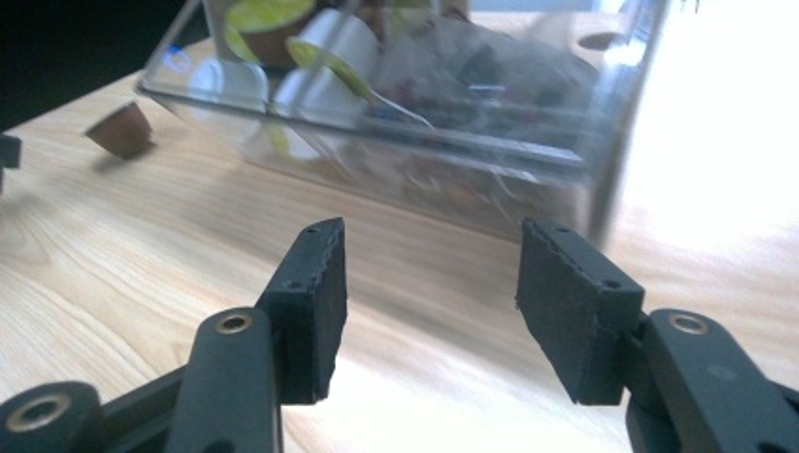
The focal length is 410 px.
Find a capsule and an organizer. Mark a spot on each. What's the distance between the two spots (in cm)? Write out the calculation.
Capsule: at (121, 129), depth ≈ 33.8 cm
Organizer: at (415, 114), depth ≈ 17.0 cm
Gap across the image ≈ 24.0 cm
Depth gap = 33.8 − 17.0 = 16.8 cm
Distance = √(gap across the image² + depth gap²) = √(24.0² + 16.8²) = 29.3 cm
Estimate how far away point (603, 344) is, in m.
0.074
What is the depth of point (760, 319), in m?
0.159
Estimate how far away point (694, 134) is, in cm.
25.1
